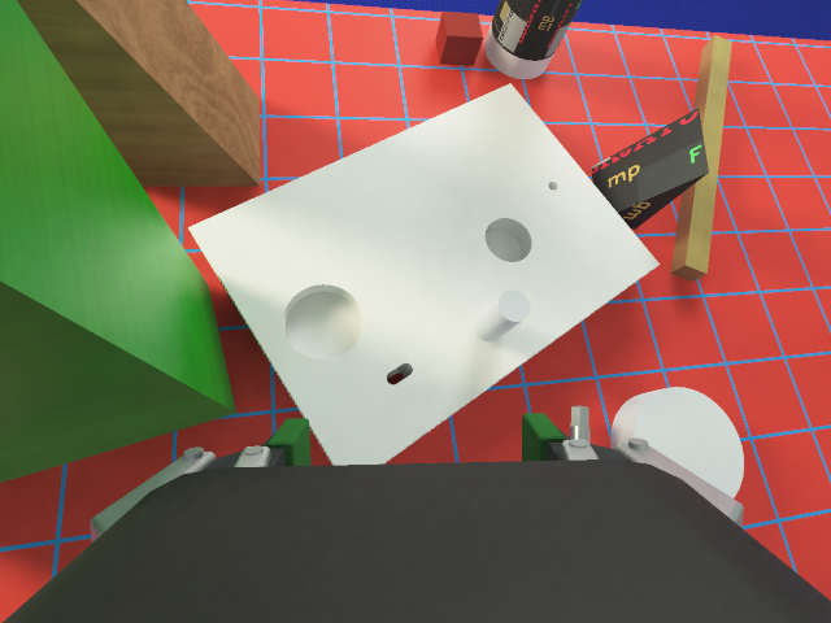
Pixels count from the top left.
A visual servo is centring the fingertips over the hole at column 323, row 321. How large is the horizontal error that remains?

About 6.3 centimetres.

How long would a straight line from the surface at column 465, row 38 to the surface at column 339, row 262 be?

About 17.0 centimetres.

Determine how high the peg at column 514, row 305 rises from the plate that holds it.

About 3.2 centimetres.

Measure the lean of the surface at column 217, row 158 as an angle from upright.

About 0°.

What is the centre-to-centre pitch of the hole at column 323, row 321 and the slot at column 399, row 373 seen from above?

About 4.1 centimetres.

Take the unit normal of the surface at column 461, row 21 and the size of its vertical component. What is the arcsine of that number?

About 90°.

